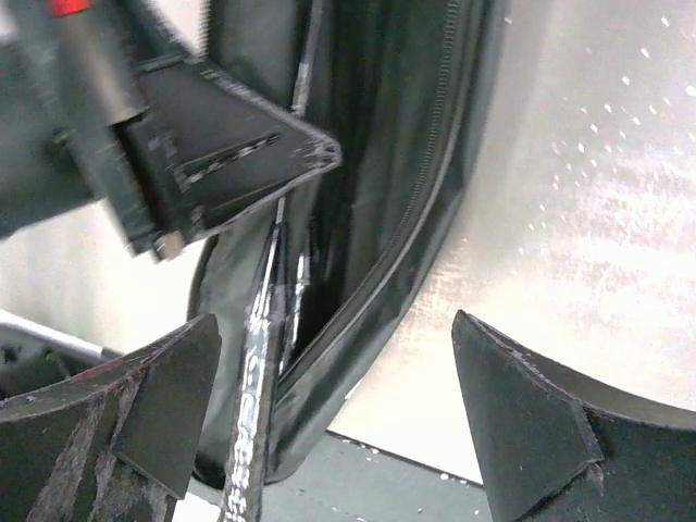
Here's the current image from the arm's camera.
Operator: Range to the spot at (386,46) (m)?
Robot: 0.262 m.
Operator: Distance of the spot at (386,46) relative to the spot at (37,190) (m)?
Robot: 0.209 m.
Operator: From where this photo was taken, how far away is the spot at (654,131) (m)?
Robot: 0.228 m.
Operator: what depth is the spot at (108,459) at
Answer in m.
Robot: 0.077 m.
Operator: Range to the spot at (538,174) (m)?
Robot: 0.251 m.
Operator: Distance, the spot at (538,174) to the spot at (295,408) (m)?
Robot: 0.220 m.
